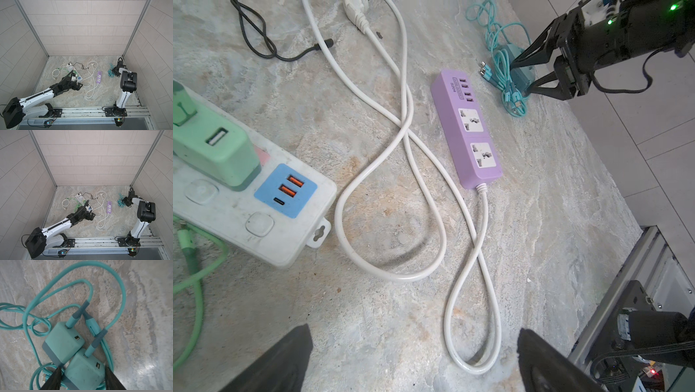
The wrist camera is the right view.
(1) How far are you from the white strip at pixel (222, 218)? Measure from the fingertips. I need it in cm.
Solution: roughly 15.5 centimeters
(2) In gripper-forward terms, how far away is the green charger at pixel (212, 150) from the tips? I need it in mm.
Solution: Still 68 millimeters.
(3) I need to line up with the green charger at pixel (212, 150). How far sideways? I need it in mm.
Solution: About 115 millimeters to the left.
